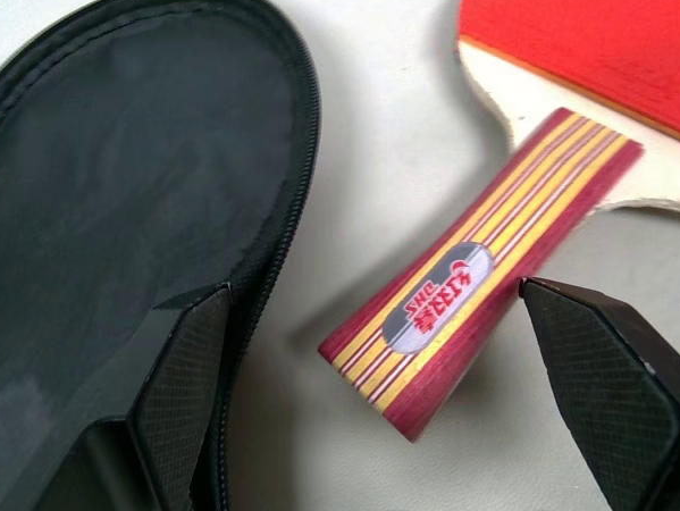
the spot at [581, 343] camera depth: 8.2 cm
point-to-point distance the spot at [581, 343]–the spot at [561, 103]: 9.5 cm
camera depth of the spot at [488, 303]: 10.9 cm
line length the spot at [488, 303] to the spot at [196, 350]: 6.9 cm
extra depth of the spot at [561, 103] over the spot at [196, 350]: 6.5 cm
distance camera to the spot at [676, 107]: 13.8 cm
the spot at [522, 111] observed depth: 14.5 cm
